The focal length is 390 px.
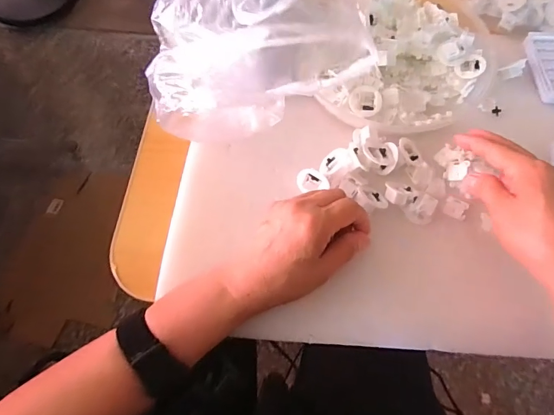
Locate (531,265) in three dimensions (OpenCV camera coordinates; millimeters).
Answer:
(181, 41, 266)

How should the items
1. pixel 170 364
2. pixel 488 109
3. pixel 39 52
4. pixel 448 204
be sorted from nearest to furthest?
pixel 170 364 < pixel 448 204 < pixel 488 109 < pixel 39 52

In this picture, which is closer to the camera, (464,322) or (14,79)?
(464,322)

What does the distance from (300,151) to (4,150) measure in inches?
46.36

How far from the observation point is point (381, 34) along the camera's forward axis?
16.76 inches

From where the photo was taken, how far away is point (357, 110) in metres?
0.384

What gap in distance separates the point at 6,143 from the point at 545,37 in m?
1.387

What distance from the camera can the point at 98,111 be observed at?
1316 millimetres

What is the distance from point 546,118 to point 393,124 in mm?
171

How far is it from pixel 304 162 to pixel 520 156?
19.7 centimetres

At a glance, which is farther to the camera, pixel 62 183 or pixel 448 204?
pixel 62 183

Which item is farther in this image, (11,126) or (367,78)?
(11,126)

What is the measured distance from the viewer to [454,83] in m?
0.407

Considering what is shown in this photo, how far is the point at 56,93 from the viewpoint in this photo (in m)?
1.320

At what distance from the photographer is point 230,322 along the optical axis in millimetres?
310

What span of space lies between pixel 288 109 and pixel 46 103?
1.205 m

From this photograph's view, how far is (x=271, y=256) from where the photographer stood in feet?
1.018

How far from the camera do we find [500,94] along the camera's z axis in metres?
0.415

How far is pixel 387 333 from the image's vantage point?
0.340 metres

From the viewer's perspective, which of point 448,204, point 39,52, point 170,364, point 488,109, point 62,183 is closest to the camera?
point 170,364

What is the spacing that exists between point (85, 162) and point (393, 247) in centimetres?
112.1

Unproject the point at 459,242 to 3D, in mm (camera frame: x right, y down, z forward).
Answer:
(174, 33, 360)

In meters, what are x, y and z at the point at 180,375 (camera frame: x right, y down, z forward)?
(-0.066, 0.119, 0.310)
